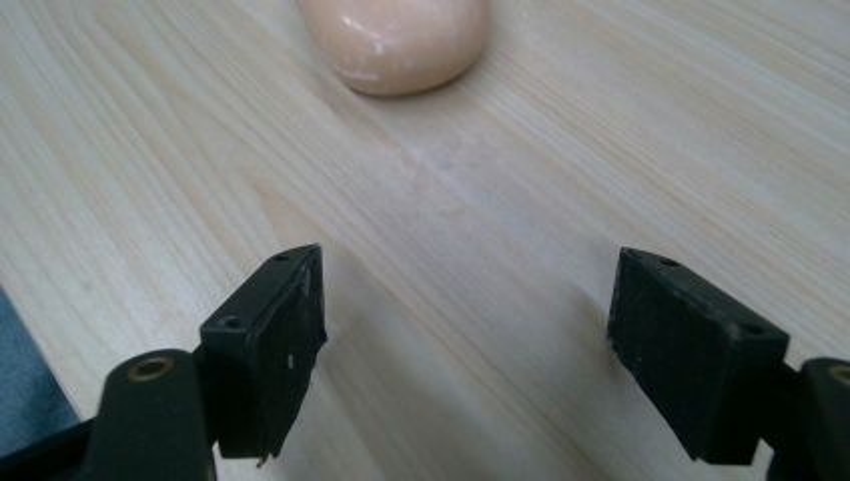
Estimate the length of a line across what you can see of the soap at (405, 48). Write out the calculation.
Real size: about 4.6 cm
Endpoints: (321, 48), (482, 48)
Size in the image = 482 - 321 = 161 px
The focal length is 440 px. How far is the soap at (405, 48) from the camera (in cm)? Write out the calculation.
Distance = focal length * real size / size in the image = 440 * 4.6 / 161 = 12.6 cm
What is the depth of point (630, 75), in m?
0.136
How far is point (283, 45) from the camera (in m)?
0.147
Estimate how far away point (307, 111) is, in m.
0.136
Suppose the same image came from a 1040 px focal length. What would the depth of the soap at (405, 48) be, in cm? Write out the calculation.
Distance = focal length * real size / size in the image = 1040 * 4.6 / 161 = 29.7 cm
